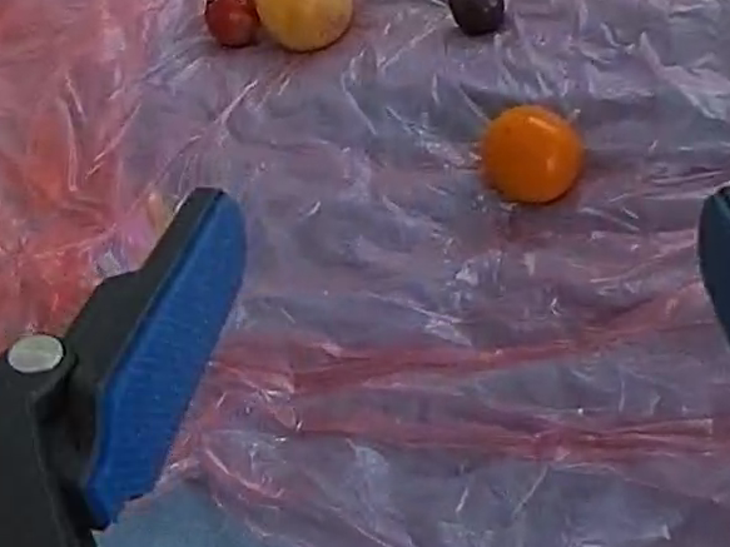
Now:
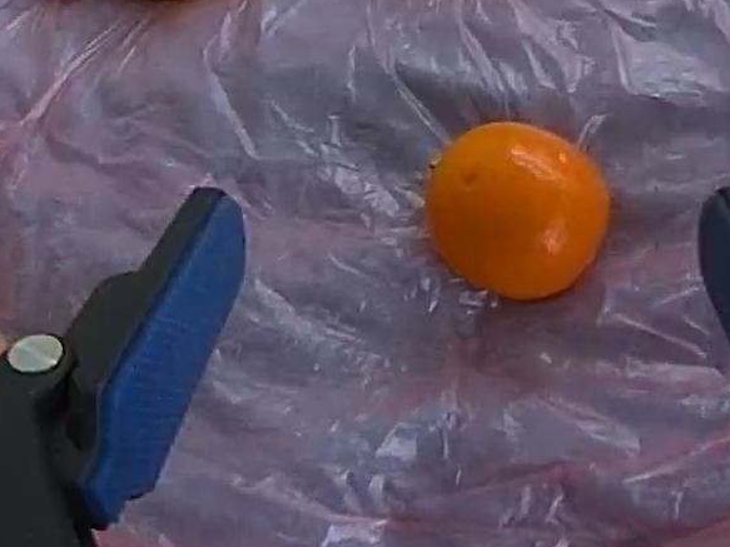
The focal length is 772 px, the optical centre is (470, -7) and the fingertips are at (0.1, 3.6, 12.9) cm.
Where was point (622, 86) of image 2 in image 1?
[591, 94]
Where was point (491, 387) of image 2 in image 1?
[518, 248]
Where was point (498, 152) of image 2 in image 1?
[521, 119]
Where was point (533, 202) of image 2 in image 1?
[541, 142]
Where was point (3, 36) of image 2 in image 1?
[186, 72]
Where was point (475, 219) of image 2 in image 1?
[509, 154]
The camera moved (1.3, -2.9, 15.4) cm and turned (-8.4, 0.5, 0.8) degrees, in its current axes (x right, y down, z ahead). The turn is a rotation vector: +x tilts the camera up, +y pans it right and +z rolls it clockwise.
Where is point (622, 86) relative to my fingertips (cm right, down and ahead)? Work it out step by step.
Match in image 1: (591, 94)
Lens distortion: small
Without the rotation = (591, 94) rotated by (8.4, -0.5, -0.8) degrees = (584, -21)
Parallax in y = -21 - 86 = -107 px
Pixels from centre = -21 - (-7) = -14 px
Depth = (focal length × move down - pixels from centre × move ahead) / parallax = (772 × (-2.9) - (-14) × 15.4) / (-107) = (-2238.8 - (-215.6)) / (-107) = -2023.2 / (-107) = 18.9 cm
Right of the camera = (x - centre x) × depth / focal length = (622 - 470) × 18.9 / 772 = 3.7 cm
Down from the camera = (y - centre y) × depth / focal length = (86 - (-7)) × 18.9 / 772 = 2.3 cm
Offset = (right, down, depth) - fingertips = (3.7, 2.3, 18.9) - (0.1, 3.6, 12.9) = (3.6, -1.3, 6.0) cm
Between the fingers? no
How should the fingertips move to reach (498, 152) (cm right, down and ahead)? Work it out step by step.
Match in image 1: (521, 119)
Lens distortion: small
Without the rotation = (521, 119) rotated by (8.4, -0.5, -0.8) degrees = (515, 4)
Parallax in y = 4 - 152 = -148 px
Pixels from centre = 4 - (-7) = 11 px
Depth = (focal length × move down - pixels from centre × move ahead) / parallax = (772 × (-2.9) - 11 × 15.4) / (-148) = (-2238.8 - 169.4) / (-148) = -2408.2 / (-148) = 16.3 cm
Right of the camera = (x - centre x) × depth / focal length = (498 - 470) × 16.3 / 772 = 0.6 cm
Down from the camera = (y - centre y) × depth / focal length = (152 - (-7)) × 16.3 / 772 = 3.4 cm
Offset = (right, down, depth) - fingertips = (0.6, 3.4, 16.3) - (0.1, 3.6, 12.9) = (0.5, -0.2, 3.4) cm
Between the fingers? no
